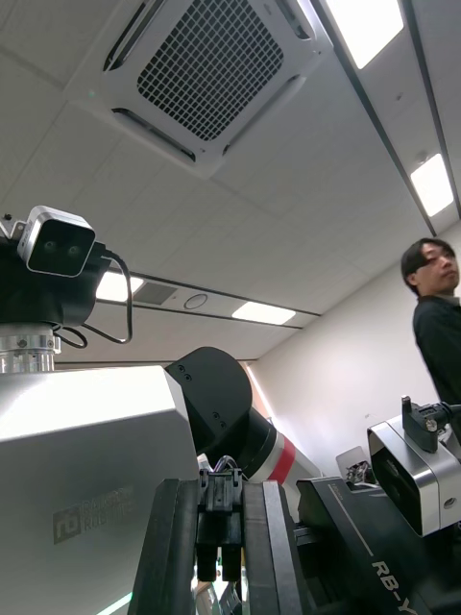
<question>Given the spot at column 144, row 139 and the spot at column 82, row 522, return the one farther from the camera.</question>
<answer>the spot at column 144, row 139</answer>
<question>7.2 ft — is the spot at column 419, row 147 closer than that to the camera? Write 1 for yes and 0 for no.</question>
<answer>0</answer>
<question>Pick the farther one: the spot at column 232, row 94 or the spot at column 366, row 81.</question>
<answer>the spot at column 366, row 81</answer>
<question>How much further away from here is the spot at column 290, row 294 than the spot at column 254, row 169 (feet)?</question>
<answer>6.7 ft</answer>
